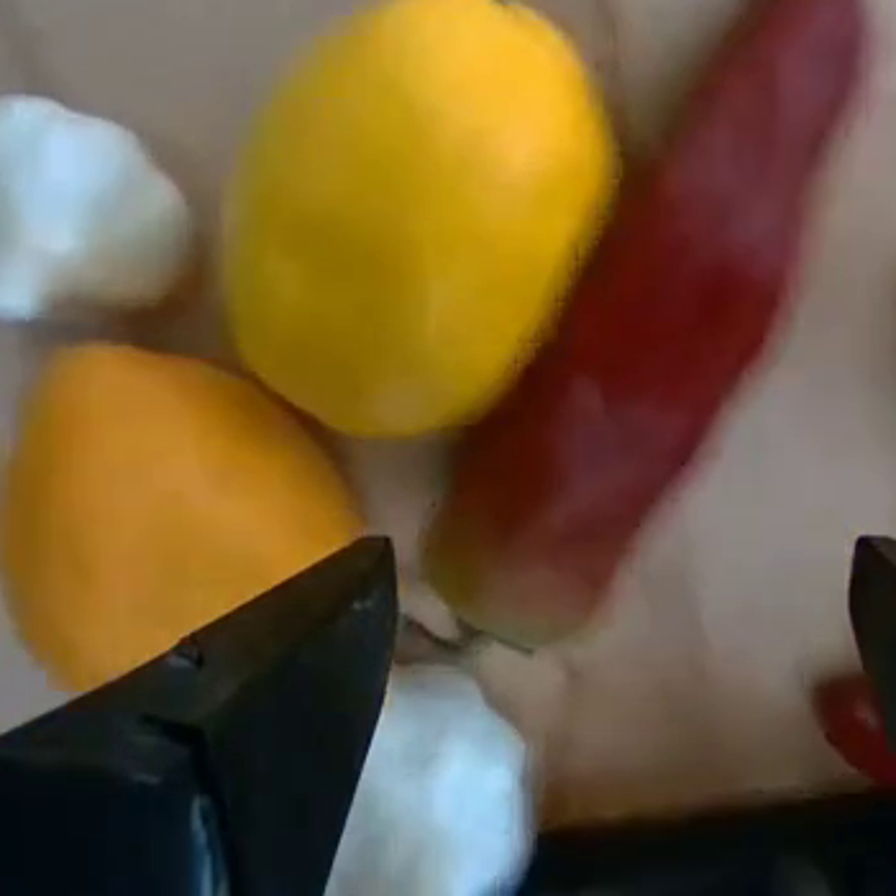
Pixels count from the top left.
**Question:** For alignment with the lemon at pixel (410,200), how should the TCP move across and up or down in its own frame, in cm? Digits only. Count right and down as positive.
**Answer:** (-2.9, -4.6)

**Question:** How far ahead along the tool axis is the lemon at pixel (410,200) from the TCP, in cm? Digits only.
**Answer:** 1.2

